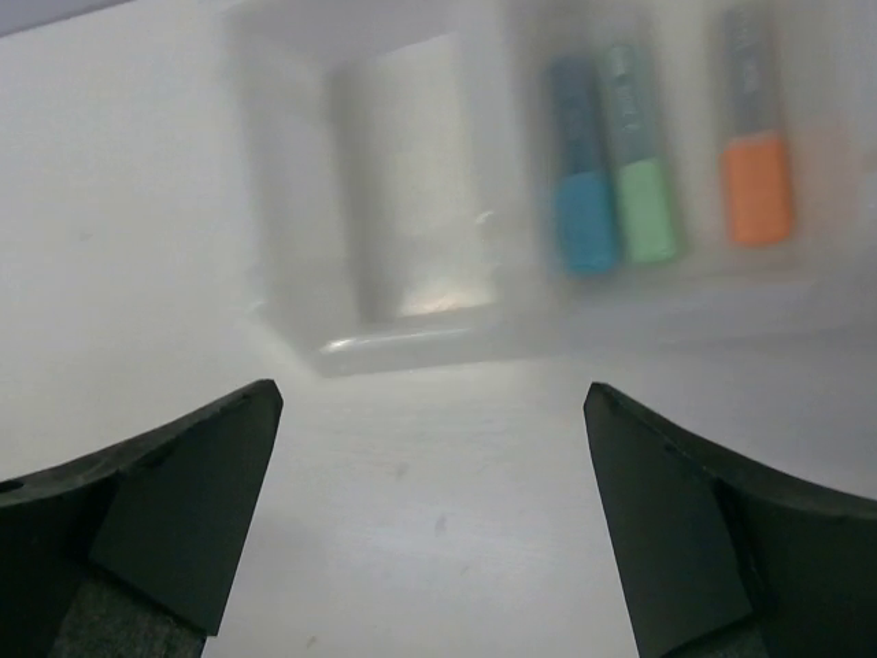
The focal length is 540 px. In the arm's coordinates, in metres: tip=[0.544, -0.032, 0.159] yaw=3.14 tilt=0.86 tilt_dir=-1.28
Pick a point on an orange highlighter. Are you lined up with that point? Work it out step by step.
Orange highlighter: pixel (759, 202)
Spot straight below the gripper: (526, 348)
Error right in the image ≈ 0.103 m
Error up in the image ≈ 0.067 m
Image right, in the arm's axes = (cos(yaw), sin(yaw)) = (cos(3.14), sin(3.14)) = (-1.000, 0.002)
Image up, in the arm's axes = (-sin(yaw), cos(yaw)) = (-0.002, -1.000)
Move = error right × image right + error up × image up = 0.103 × (-1.000, 0.002) + 0.067 × (-0.002, -1.000) = (-0.103, -0.067) m
Goal = tip + move = (0.544, -0.032) + (-0.103, -0.067) = (0.441, -0.099) m
Length of the move = √((-0.103)² + (-0.067)²) = 0.123 m
Lined up (within 0.02 m)? 0.123 ≥ 0.02, so no
